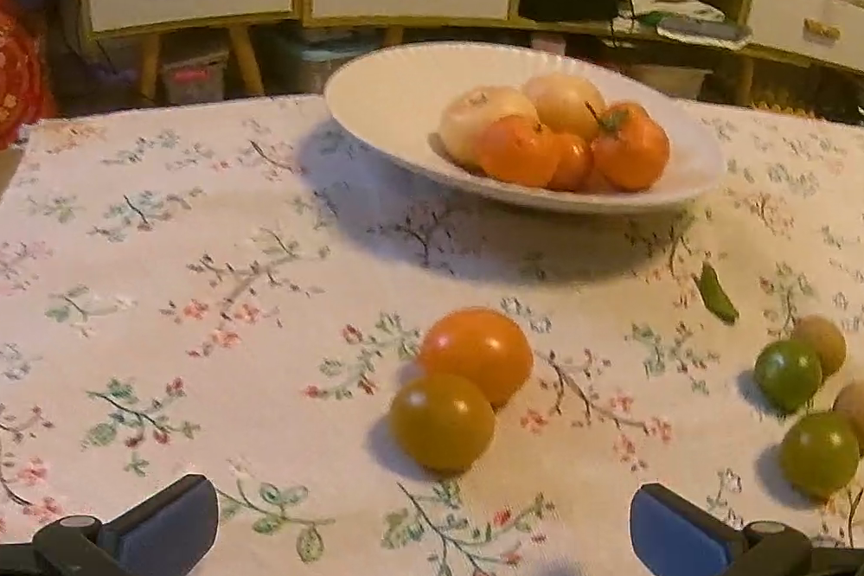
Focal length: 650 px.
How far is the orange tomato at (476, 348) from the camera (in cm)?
21.3
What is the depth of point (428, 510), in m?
0.181
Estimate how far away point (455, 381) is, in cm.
18.9
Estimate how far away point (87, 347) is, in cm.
21.6
